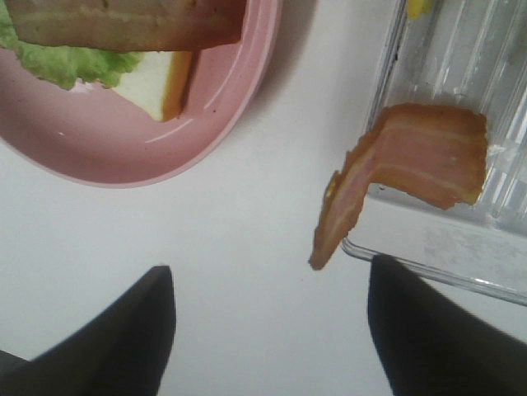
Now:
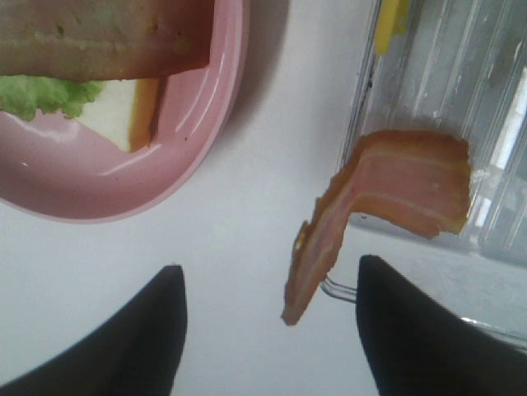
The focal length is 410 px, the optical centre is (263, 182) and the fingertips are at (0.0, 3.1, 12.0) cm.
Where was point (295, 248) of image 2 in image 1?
[325, 196]
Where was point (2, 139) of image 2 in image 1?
[40, 108]
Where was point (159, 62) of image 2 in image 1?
[195, 35]
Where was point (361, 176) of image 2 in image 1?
[383, 147]
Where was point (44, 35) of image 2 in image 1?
[89, 8]
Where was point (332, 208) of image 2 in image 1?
[358, 165]
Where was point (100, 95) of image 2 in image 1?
[138, 66]
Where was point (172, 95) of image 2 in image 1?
[203, 69]
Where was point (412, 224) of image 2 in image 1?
[429, 195]
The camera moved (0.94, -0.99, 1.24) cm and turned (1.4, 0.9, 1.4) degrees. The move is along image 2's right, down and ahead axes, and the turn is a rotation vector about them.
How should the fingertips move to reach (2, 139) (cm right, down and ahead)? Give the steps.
In image 1: (40, 108)
Lens distortion: small
With the camera's turn undone = (40, 108) rotated by (-1.4, -0.9, -1.4) degrees = (31, 123)
Shift in x = 31 - 2 = 29 px
Pixels from centre = 31 - 263 = -232 px
Depth = (focal length * move right - pixels from centre * move ahead) / shift = (410 * 0.94 - (-232) * 1.24) / 29 = (385.4 - (-287.68)) / 29 = 673.08 / 29 = 23.2 cm
Right of the camera: about -14.6 cm
Down from the camera: about -2.4 cm
From the fingertips = (right, down, depth) - fingertips = (-14.6, -2.4, 23.2) - (0.0, 3.1, 12.0) = (-14.6, -5.5, 11.2) cm
If I closed now, would that point be between the fingertips? no
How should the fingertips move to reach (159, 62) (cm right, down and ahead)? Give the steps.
In image 1: (195, 35)
Lens distortion: small
With the camera's turn undone = (195, 35) rotated by (-1.4, -0.9, -1.4) degrees = (186, 48)
Shift in x = 186 - 159 = 27 px
Pixels from centre = 186 - 263 = -77 px
Depth = (focal length * move right - pixels from centre * move ahead) / shift = (410 * 0.94 - (-77) * 1.24) / 27 = (385.4 - (-95.48)) / 27 = 480.88 / 27 = 17.8 cm
Right of the camera = (x - centre x) * depth / focal length = (159 - 263) * 17.8 / 410 = -4.5 cm
Down from the camera = (y - centre y) * depth / focal length = (62 - 182) * 17.8 / 410 = -5.2 cm
From the fingertips = (right, down, depth) - fingertips = (-4.5, -5.2, 17.8) - (0.0, 3.1, 12.0) = (-4.5, -8.3, 5.8) cm
If I closed now, would that point be between the fingertips? no
